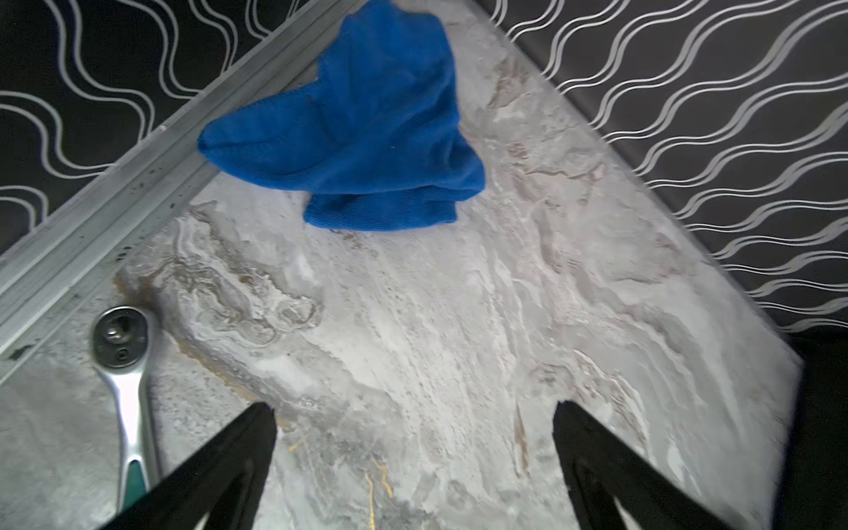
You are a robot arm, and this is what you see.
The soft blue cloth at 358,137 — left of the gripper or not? yes
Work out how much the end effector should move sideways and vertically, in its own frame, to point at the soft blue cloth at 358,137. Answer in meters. left 0.043m; up 0.060m
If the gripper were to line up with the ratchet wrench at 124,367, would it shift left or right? left
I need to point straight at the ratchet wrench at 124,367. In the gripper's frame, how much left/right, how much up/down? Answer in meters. left 0.153m; down 0.032m
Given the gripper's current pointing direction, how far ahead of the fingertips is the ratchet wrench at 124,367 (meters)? 0.050m
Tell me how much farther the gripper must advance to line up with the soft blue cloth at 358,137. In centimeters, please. 16.2cm
